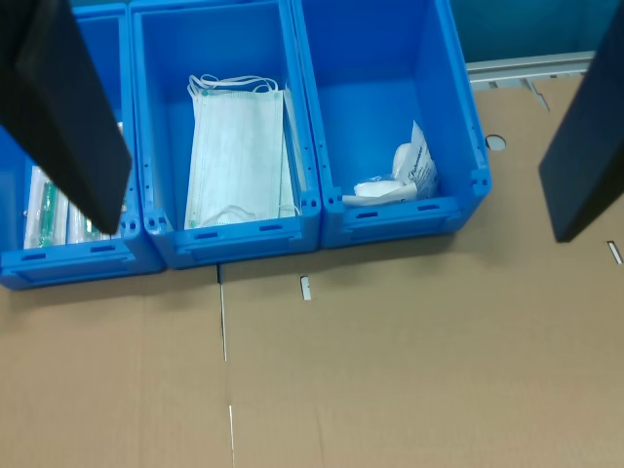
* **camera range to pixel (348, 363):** 54.8 cm.
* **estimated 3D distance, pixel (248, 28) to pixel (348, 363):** 35.4 cm.
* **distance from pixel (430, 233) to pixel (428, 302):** 7.4 cm.
